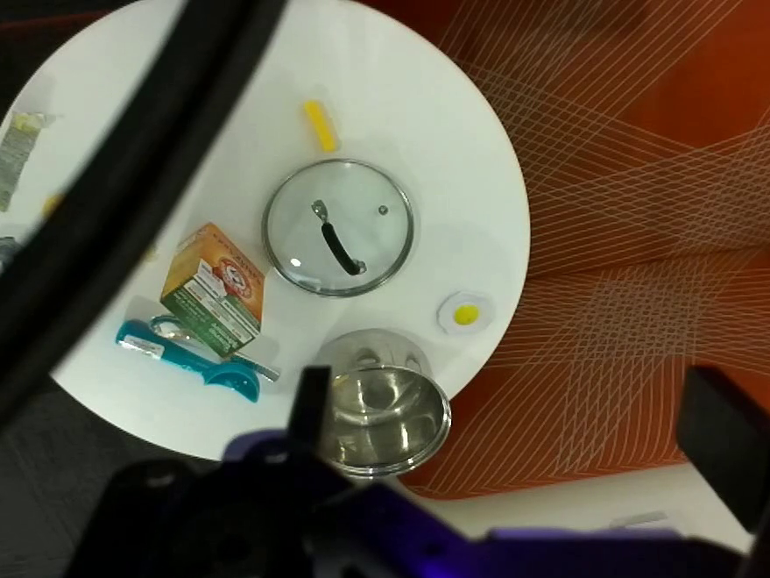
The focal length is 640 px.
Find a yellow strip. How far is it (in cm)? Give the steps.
Location: (321, 124)
Edge pixels: (309, 101), (333, 152)
Size in the image = √((333 − 309)² + (152 − 101)²) = 56 px
Real size ≈ 5.5 cm
Depth = focal length × real size / size in the image = 640 × 5.5 / 56 = 62.9 cm
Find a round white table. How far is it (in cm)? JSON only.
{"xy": [469, 175], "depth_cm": 70.6}
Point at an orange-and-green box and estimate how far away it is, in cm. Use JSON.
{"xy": [217, 290], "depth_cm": 61.7}
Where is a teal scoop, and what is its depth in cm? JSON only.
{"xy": [186, 354], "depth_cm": 76.5}
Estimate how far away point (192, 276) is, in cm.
60.0
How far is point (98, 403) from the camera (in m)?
0.815
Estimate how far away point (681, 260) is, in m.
1.091
